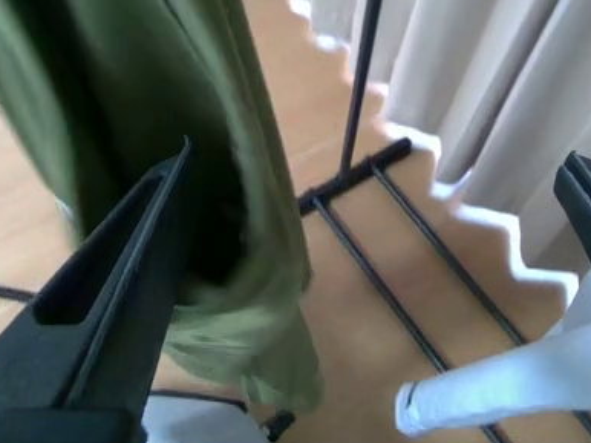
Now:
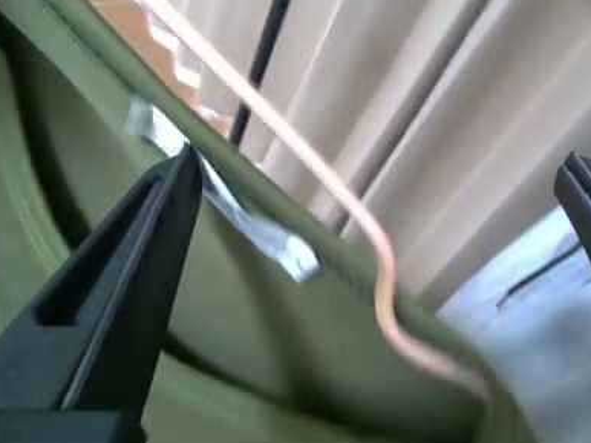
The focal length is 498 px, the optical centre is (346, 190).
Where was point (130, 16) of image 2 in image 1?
out of view
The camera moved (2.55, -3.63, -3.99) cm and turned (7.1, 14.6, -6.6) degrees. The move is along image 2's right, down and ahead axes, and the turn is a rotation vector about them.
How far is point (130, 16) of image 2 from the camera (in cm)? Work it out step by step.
In image 1: out of view, so can't triangulate
Estimated depth ≈ 135.9 cm
